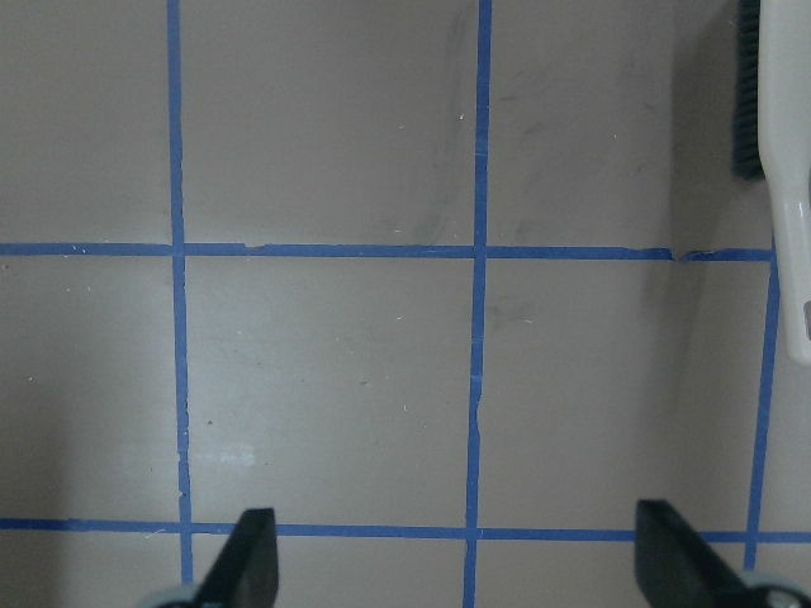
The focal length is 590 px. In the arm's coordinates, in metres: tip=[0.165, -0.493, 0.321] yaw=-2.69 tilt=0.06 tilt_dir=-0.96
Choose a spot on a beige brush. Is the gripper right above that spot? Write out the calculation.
Beige brush: at (792, 190)
Going straight down, the gripper lands at: (430, 357)
Error right in the image: about 0.255 m
Error up in the image: about 0.123 m
Image right, in the arm's axes = (cos(yaw), sin(yaw)) = (cos(-2.69), sin(-2.69)) = (-0.900, -0.436)
Image up, in the arm's axes = (-sin(yaw), cos(yaw)) = (0.436, -0.900)
Move = error right * image right + error up * image up = 0.255 * (-0.900, -0.436) + 0.123 * (0.436, -0.900) = (-0.176, -0.222) m
New position = tip + move = (0.165, -0.493) + (-0.176, -0.222) = (-0.011, -0.715) m
Length of the move = sqrt((-0.176)^2 + (-0.222)^2) = 0.283 m
Lined up (within 0.02 m)? 0.283 >= 0.02, so no
